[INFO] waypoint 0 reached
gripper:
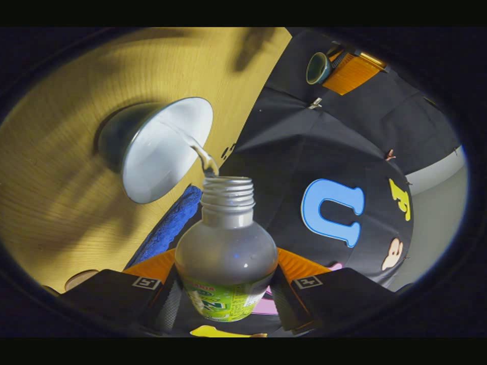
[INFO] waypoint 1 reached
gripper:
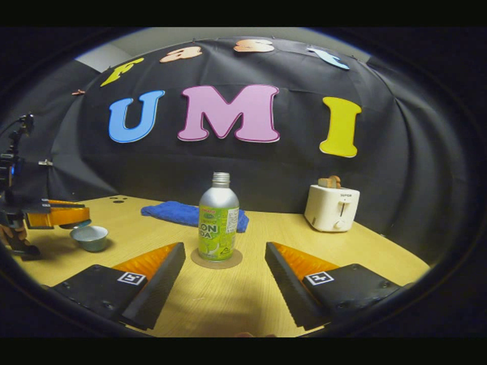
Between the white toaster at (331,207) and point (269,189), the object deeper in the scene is point (269,189).
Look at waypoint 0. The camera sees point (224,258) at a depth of 7.3 cm.
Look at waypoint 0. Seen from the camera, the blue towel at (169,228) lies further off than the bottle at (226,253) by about 18.2 cm.
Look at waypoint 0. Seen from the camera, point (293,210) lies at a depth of 50.0 cm.
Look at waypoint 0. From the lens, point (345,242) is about 42.6 cm away.
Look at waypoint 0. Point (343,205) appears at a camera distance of 49.8 cm.
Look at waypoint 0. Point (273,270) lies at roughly 8.7 cm from the camera.
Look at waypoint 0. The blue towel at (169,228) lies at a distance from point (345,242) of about 58.3 cm.
